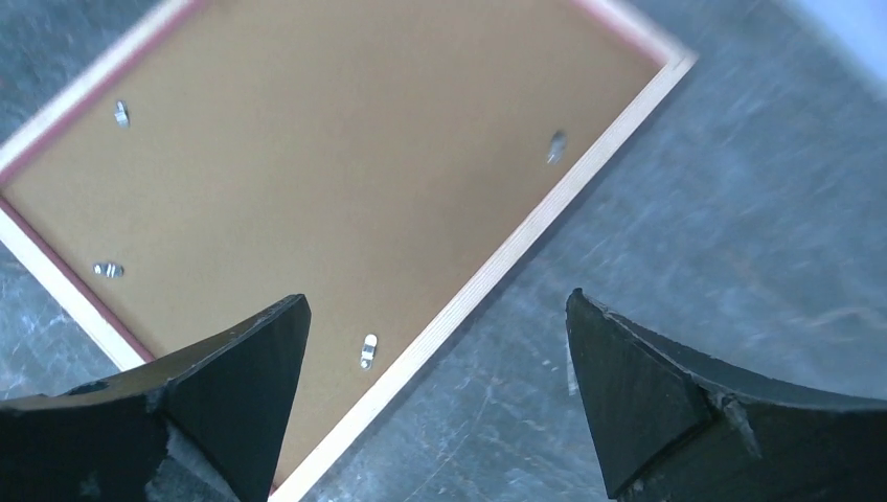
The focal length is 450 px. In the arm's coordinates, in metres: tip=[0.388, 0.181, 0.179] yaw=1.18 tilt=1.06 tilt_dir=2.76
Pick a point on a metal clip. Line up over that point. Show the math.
Metal clip: pixel (370, 340)
Where the gripper would land: (442, 317)
Gap right in the picture ≈ -0.050 m
Gap up in the picture ≈ -0.016 m
Picture right, in the arm's axes = (cos(yaw), sin(yaw)) = (cos(1.18), sin(1.18)) = (0.381, 0.925)
Picture up, in the arm's axes = (-sin(yaw), cos(yaw)) = (-0.925, 0.381)
Move = gap right · picture right + gap up · picture up = -0.050 · (0.381, 0.925) + (-0.016) · (-0.925, 0.381) = (-0.004, -0.052) m
New position = tip + move = (0.388, 0.181) + (-0.004, -0.052) = (0.384, 0.129) m
Distance to move = √((-0.004)² + (-0.052)²) = 0.052 m
Lined up before the move (within 0.02 m)? 0.052 ≥ 0.02, so no
